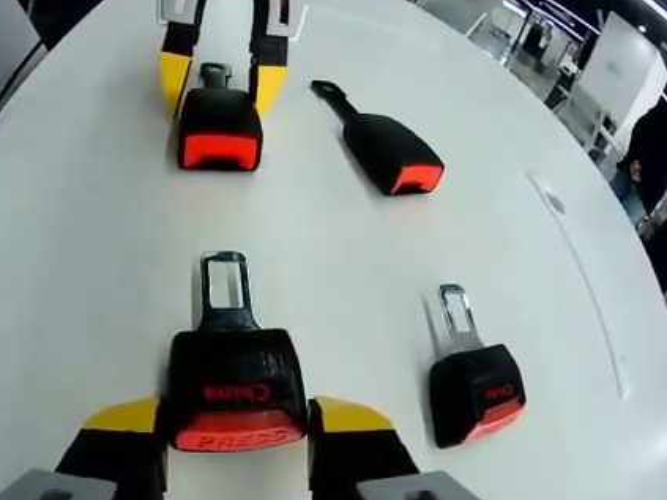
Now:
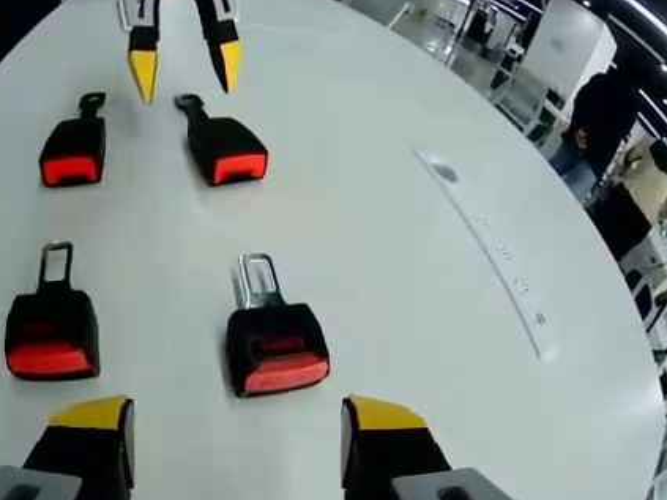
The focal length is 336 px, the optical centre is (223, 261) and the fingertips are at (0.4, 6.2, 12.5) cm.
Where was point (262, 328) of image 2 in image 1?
[482, 374]
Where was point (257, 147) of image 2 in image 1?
[431, 157]
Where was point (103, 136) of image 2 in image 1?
[252, 113]
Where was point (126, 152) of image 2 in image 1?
[274, 139]
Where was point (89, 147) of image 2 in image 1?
[235, 125]
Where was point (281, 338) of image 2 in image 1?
[499, 386]
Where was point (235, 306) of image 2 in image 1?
[434, 343]
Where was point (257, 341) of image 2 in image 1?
[481, 389]
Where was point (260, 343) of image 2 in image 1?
[484, 391]
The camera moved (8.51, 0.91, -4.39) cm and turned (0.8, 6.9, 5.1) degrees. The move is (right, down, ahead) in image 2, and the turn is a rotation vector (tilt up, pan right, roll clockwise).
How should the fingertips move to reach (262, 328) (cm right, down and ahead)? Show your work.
In image 1: (482, 374)
Lens distortion: too large to triangulate
Estimated depth ≈ 16.7 cm
Right of the camera = (x - centre x) · depth / focal length = (262 - 223) · 16.7 / 336 = 1.9 cm
Down from the camera = (y - centre y) · depth / focal length = (328 - 261) · 16.7 / 336 = 3.3 cm
Offset = (right, down, depth) - fingertips = (1.9, 3.3, 16.7) - (0.4, 6.2, 12.5) = (1.5, -2.9, 4.2) cm
Between the fingers? no
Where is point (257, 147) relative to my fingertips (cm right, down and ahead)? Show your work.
In image 1: (431, 157)
Lens distortion: too large to triangulate
Estimated depth ≈ 25.0 cm
Right of the camera ≈ 2.7 cm
Down from the camera ≈ -8.9 cm
Offset = (right, down, depth) - fingertips = (2.7, -8.9, 25.0) - (0.4, 6.2, 12.5) = (2.3, -15.1, 12.5) cm
Between the fingers? no
